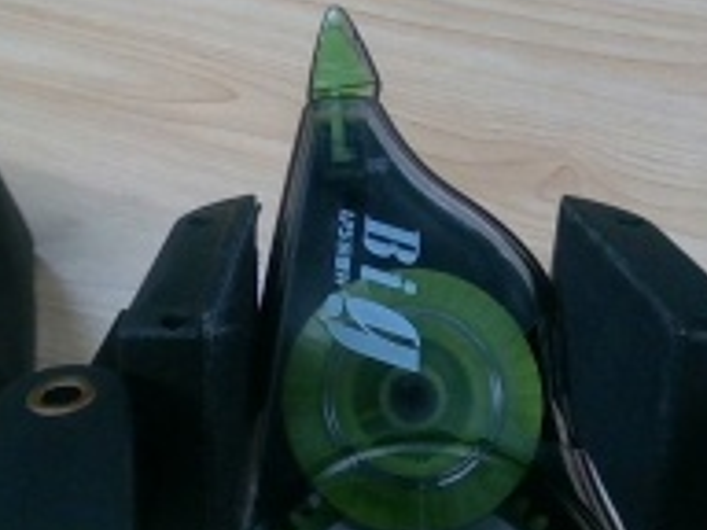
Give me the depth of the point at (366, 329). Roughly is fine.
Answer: ~8 cm
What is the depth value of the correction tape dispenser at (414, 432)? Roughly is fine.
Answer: ~8 cm
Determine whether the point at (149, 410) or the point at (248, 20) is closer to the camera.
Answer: The point at (149, 410)
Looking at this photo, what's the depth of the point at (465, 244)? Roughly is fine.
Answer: ~8 cm
